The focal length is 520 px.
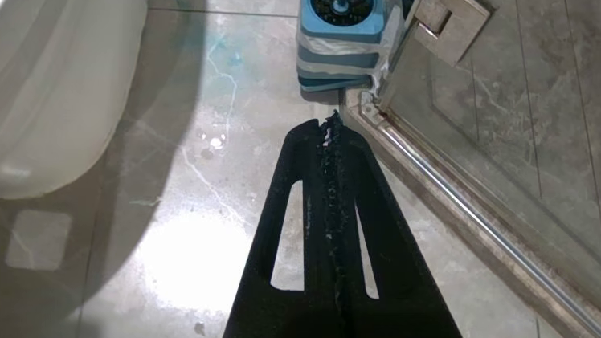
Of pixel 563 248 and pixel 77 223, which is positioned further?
pixel 77 223

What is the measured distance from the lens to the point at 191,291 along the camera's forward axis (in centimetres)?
67.8

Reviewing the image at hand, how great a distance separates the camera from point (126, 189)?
28.37 inches

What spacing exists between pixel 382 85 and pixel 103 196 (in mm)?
409

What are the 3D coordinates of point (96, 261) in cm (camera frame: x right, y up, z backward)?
(-27.3, -12.3, -68.7)

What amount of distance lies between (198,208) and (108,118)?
185 mm

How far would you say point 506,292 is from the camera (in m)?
0.680

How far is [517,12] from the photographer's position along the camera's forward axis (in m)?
0.429

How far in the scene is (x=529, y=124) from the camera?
0.507 meters

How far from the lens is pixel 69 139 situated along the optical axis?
2.200ft

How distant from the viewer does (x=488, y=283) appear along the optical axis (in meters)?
0.686

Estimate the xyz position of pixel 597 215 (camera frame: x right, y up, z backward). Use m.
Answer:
(0.288, -0.045, -0.521)

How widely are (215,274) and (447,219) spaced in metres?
0.315

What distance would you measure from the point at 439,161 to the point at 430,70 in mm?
163

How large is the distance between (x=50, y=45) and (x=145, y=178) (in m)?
0.257

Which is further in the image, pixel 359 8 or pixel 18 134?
pixel 359 8

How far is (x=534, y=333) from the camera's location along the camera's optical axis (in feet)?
2.176

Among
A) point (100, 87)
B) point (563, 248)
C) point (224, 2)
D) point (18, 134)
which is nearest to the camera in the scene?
point (18, 134)

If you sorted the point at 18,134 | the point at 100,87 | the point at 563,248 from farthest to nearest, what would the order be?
1. the point at 100,87
2. the point at 563,248
3. the point at 18,134

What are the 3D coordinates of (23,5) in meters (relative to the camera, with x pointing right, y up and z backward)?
(-0.204, 0.121, -0.373)

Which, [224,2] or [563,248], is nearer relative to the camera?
[563,248]

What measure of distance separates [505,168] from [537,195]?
1.68 inches

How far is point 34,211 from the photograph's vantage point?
0.705 meters
